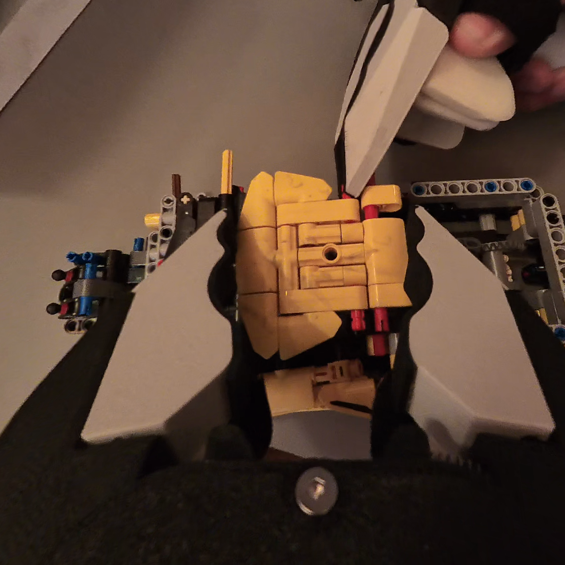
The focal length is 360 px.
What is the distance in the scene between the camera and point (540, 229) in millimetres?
138

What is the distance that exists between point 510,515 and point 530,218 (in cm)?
13.8

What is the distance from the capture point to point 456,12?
103mm

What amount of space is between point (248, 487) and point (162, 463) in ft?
0.06

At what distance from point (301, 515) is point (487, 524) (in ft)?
0.08

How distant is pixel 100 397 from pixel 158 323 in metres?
0.02

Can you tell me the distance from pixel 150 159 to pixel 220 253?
0.15m

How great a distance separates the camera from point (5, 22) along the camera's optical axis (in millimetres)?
219

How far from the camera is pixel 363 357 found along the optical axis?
136 millimetres

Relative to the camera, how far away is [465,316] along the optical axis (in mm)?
80

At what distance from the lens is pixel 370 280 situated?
12.4 cm

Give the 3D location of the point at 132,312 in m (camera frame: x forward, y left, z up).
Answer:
(0.090, 0.034, -0.006)

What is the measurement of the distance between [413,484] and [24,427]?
6.5 cm

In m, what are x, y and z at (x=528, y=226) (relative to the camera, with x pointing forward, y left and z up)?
(0.144, -0.110, 0.025)

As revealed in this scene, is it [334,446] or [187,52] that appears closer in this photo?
[334,446]

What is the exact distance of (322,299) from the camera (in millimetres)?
125

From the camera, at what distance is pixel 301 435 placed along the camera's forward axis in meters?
0.18

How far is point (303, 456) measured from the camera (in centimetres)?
18.1

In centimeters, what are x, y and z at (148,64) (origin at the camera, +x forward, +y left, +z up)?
(23.4, 8.7, 14.6)
